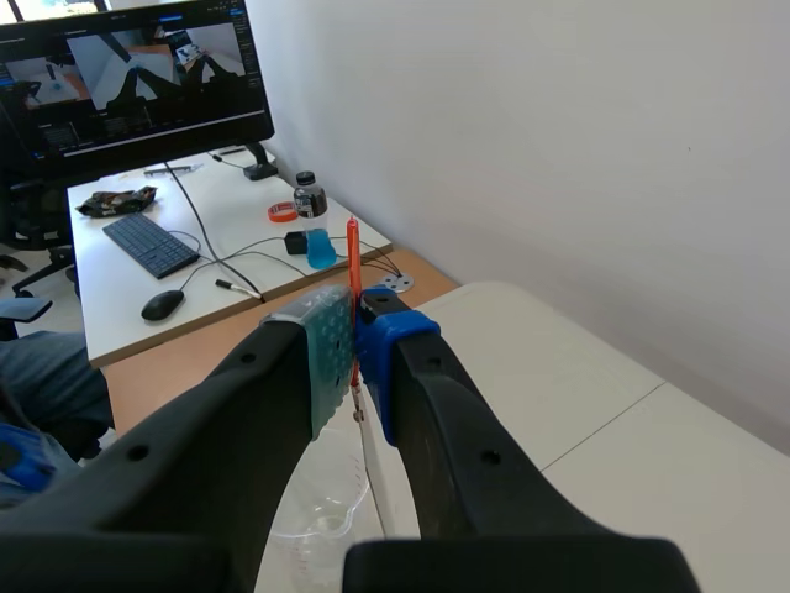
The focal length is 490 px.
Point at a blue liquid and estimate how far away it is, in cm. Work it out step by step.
Position in the image: (322, 256)
Edges: (320, 229), (322, 268)
Apparent size = sqrt((322 - 320)^2 + (268 - 229)^2) = 39 px
Real size ≈ 9.0 cm
Depth = focal length * real size / apparent size = 490 * 9.0 / 39 = 113.1 cm
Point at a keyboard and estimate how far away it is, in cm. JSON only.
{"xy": [138, 235], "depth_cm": 133.1}
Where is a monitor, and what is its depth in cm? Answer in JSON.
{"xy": [116, 92], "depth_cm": 119.8}
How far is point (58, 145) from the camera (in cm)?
119.3
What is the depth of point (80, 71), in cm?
114.5
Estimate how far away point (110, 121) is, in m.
1.22
